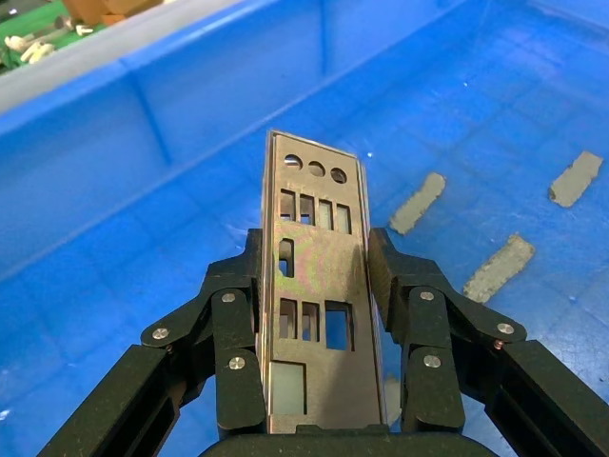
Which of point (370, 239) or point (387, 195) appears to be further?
point (387, 195)

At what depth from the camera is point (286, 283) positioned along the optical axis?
14.5 cm

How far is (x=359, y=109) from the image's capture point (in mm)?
260

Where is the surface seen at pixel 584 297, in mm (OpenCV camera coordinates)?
(124, 31, 187)

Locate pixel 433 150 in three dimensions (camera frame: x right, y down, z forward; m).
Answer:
(0.073, -0.044, 0.240)

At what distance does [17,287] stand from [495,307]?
226 mm

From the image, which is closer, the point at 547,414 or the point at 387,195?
the point at 547,414

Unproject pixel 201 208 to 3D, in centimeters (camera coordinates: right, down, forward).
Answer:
(-5.6, -1.0, 22.0)

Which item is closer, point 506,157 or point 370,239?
point 370,239

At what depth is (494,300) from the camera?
18.7 centimetres

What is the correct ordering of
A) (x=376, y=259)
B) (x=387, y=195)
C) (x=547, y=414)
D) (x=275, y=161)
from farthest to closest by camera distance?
(x=387, y=195) → (x=275, y=161) → (x=376, y=259) → (x=547, y=414)

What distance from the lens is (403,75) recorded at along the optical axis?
0.278 metres

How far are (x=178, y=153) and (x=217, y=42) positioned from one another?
6.2cm

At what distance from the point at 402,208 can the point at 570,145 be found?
109 mm

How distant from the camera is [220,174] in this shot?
0.233m

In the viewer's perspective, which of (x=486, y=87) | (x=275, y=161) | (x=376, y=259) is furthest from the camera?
(x=486, y=87)

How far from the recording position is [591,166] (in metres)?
0.230

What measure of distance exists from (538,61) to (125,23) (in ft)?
0.965

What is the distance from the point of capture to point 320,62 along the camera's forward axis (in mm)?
258

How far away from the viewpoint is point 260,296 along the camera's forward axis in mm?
137

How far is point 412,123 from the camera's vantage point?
0.253m

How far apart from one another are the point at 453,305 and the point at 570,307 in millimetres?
102

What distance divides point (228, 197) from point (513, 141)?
0.165 meters
